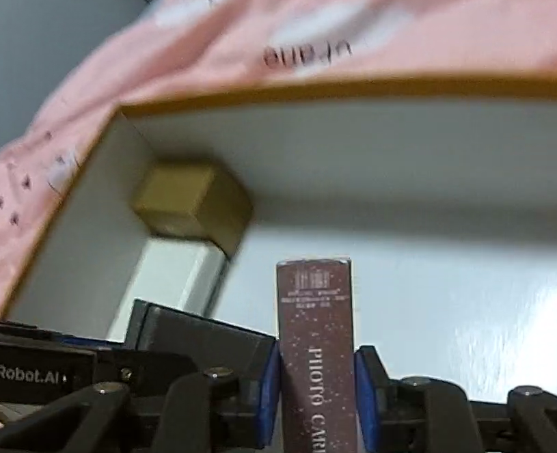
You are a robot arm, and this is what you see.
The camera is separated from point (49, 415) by 0.077 meters.
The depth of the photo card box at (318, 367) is 0.134 meters.
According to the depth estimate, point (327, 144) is 0.292 meters from the camera.
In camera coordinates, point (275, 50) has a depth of 0.473 meters.
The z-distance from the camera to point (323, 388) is 0.131 meters.
